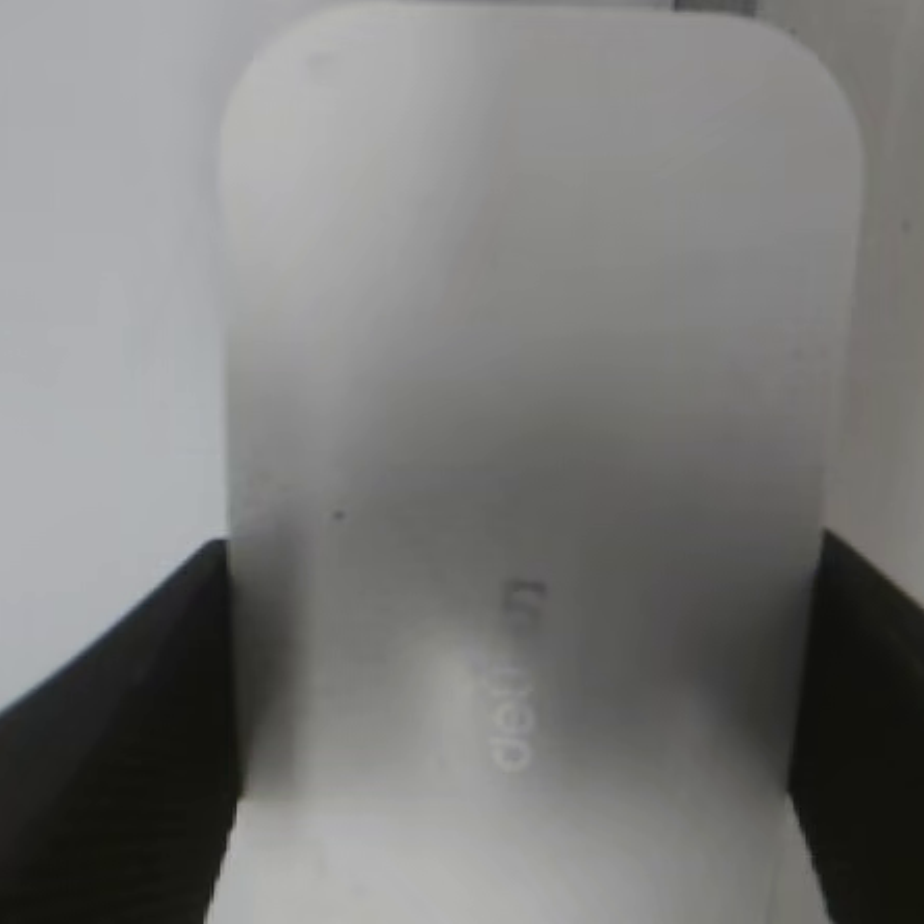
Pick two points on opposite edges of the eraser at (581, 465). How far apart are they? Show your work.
Actual span ≈ 6.3 cm
Endpoints: (231, 461), (823, 469)
Apparent span = √((823 − 231)² + (469 − 461)²) = 592 px
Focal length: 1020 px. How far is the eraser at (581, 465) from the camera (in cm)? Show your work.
Distance from the camera = focal length × actual span / apparent span = 1020 × 6.3 / 592 = 10.9 cm
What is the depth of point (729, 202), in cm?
10.3
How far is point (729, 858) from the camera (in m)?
0.12
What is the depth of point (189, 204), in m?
0.18
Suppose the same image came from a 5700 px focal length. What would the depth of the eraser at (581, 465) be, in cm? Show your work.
Distance from the camera = focal length × actual span / apparent span = 5700 × 6.3 / 592 = 60.7 cm
